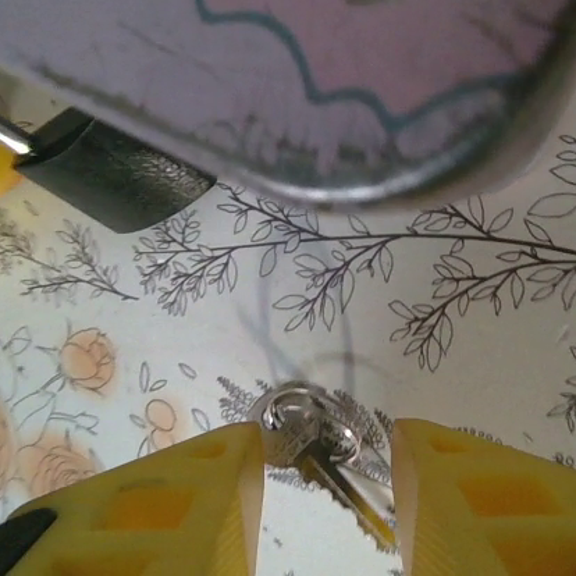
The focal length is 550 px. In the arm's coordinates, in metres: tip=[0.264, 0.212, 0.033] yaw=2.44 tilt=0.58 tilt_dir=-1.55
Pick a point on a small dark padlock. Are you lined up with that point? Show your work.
Small dark padlock: at (124, 182)
Going straight down, the gripper lands at: (367, 410)
Error right in the picture: about -0.043 m
Error up in the picture: about 0.048 m
Picture right, in the arm's axes = (cos(yaw), sin(yaw)) = (cos(2.44), sin(2.44)) = (-0.764, 0.645)
Picture up, in the arm's axes = (-sin(yaw), cos(yaw)) = (-0.645, -0.764)
Move = error right * picture right + error up * picture up = -0.043 * (-0.764, 0.645) + 0.048 * (-0.645, -0.764) = (0.002, -0.064) m
Goal = tip + move = (0.264, 0.212) + (0.002, -0.064) = (0.266, 0.148) m
Length of the move = sqrt(0.002^2 + (-0.064)^2) = 0.064 m
Lined up (within 0.02 m)? 0.064 >= 0.02, so no
